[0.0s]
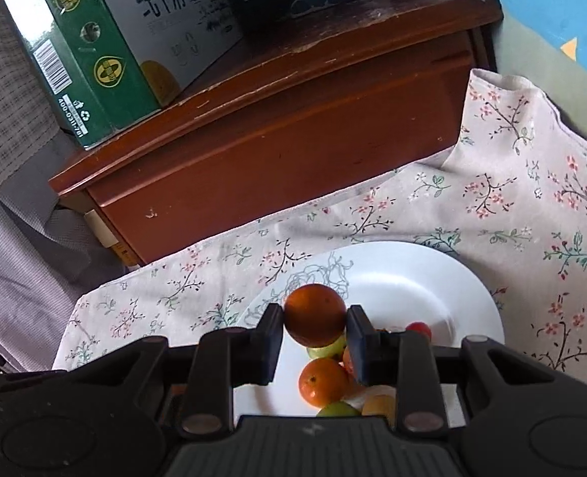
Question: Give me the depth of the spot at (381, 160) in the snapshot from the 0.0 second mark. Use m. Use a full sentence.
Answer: Looking through the camera, the spot at (381, 160) in the snapshot from the 0.0 second mark is about 0.362m away.

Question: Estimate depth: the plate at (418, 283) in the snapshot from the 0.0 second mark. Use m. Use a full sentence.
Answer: From where the picture was taken, the plate at (418, 283) in the snapshot from the 0.0 second mark is about 0.268m away.

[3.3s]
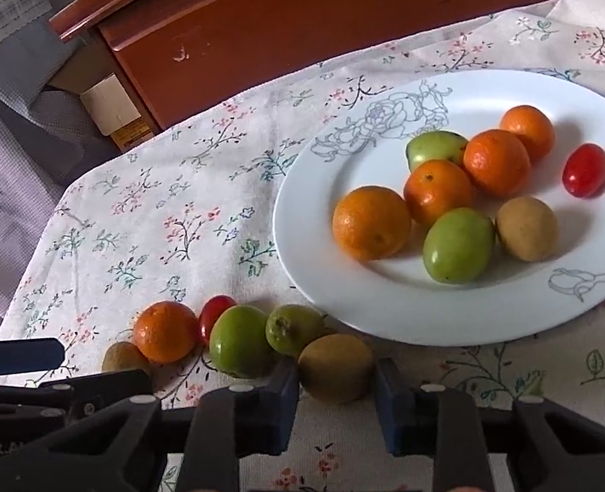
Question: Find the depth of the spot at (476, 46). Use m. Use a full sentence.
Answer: From where the picture was taken, the spot at (476, 46) is about 0.321m away.

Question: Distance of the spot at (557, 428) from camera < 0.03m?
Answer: no

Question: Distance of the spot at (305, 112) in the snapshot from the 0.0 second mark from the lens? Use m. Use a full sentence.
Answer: The image puts the spot at (305, 112) in the snapshot from the 0.0 second mark at a depth of 0.328m.

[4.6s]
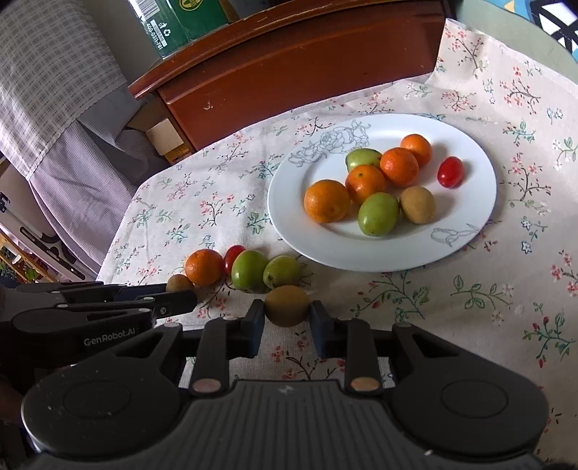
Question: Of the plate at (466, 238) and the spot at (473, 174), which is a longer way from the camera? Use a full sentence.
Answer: In this photo, of the plate at (466, 238) and the spot at (473, 174), the more distant one is the spot at (473, 174).

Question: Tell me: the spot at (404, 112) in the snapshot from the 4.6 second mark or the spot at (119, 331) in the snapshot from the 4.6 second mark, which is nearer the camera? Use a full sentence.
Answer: Between the spot at (404, 112) in the snapshot from the 4.6 second mark and the spot at (119, 331) in the snapshot from the 4.6 second mark, the one more in the foreground is the spot at (119, 331) in the snapshot from the 4.6 second mark.

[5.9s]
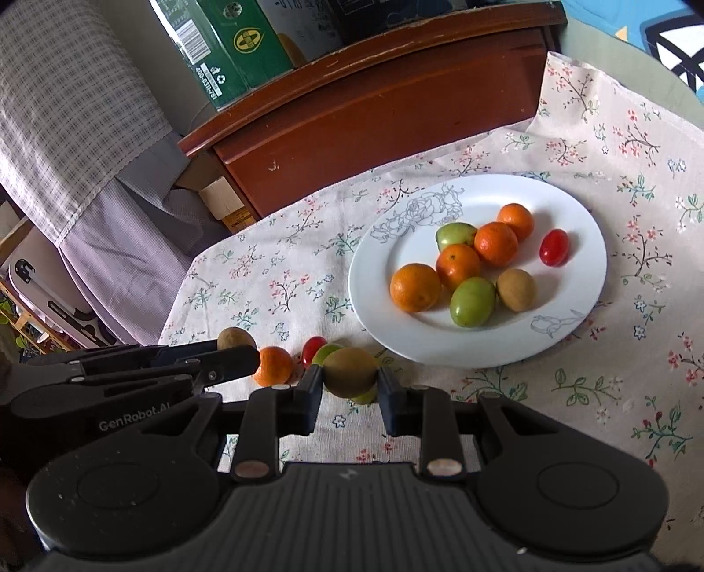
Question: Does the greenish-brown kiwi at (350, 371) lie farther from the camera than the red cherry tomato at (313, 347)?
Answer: no

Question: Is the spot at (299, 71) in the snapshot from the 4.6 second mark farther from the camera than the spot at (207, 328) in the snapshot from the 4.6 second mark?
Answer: yes

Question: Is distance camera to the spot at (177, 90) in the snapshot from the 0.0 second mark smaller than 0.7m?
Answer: yes

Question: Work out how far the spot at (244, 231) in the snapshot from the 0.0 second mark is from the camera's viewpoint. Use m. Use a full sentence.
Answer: Along the camera's viewing axis, the spot at (244, 231) in the snapshot from the 0.0 second mark is 0.404m out.

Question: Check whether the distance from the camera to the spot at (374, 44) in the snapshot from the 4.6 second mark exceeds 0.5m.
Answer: no

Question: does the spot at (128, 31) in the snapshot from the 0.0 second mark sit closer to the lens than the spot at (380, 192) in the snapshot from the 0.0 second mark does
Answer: yes

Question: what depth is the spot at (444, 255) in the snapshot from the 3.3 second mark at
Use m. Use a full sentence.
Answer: From the lens, the spot at (444, 255) in the snapshot from the 3.3 second mark is about 0.172m away.

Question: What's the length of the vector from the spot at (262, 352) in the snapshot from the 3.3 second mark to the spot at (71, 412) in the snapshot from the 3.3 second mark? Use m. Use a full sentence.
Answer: Between the spot at (262, 352) in the snapshot from the 3.3 second mark and the spot at (71, 412) in the snapshot from the 3.3 second mark, the distance is 0.084m.

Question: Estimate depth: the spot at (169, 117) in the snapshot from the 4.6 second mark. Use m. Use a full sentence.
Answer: Looking through the camera, the spot at (169, 117) in the snapshot from the 4.6 second mark is about 0.367m away.

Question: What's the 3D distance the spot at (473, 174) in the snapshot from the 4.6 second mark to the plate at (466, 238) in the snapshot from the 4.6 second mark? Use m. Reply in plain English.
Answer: Straight-line distance, the spot at (473, 174) in the snapshot from the 4.6 second mark to the plate at (466, 238) in the snapshot from the 4.6 second mark: 0.072m.

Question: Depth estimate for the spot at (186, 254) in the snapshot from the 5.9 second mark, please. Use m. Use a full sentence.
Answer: The camera sees the spot at (186, 254) in the snapshot from the 5.9 second mark at a depth of 0.589m.

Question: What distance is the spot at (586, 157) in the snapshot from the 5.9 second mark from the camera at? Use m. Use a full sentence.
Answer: The camera is separated from the spot at (586, 157) in the snapshot from the 5.9 second mark by 0.253m.

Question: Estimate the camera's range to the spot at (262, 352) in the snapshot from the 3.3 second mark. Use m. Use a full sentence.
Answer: Looking through the camera, the spot at (262, 352) in the snapshot from the 3.3 second mark is about 0.189m away.

